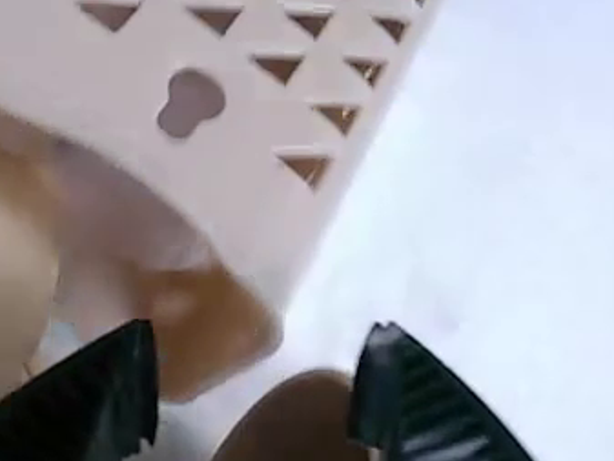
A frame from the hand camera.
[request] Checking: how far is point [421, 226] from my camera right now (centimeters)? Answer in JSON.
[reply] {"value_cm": 26.4}
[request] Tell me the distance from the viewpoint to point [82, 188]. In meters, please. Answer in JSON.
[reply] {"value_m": 0.160}
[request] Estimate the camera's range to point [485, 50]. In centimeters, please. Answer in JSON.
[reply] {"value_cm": 30.7}
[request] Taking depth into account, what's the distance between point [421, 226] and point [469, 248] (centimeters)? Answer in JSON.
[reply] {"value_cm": 1.7}
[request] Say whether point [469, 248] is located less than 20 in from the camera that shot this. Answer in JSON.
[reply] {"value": true}
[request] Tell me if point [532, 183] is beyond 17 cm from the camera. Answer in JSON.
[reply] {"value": true}
